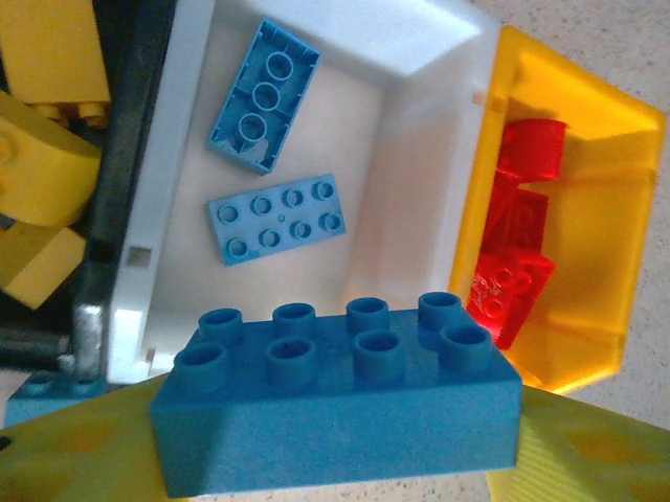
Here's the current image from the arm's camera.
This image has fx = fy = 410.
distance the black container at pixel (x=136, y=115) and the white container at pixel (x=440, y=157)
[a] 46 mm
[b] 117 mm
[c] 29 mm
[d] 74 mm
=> [b] 117 mm
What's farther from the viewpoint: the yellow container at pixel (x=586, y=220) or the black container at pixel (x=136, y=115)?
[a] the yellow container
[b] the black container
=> [a] the yellow container
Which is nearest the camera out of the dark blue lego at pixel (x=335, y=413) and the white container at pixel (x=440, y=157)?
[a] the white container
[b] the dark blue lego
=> [b] the dark blue lego
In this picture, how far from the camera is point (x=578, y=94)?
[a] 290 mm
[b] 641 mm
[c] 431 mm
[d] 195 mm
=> [d] 195 mm
